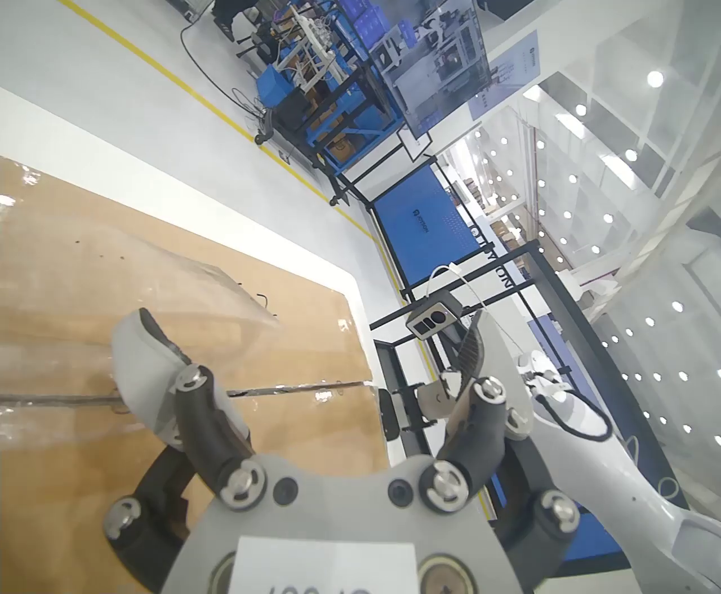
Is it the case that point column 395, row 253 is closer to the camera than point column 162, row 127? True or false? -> False
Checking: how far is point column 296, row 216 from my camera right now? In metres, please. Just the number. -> 2.14
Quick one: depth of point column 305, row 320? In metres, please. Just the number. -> 0.26
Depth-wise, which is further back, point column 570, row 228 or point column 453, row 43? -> point column 570, row 228
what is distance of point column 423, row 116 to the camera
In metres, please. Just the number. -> 2.49
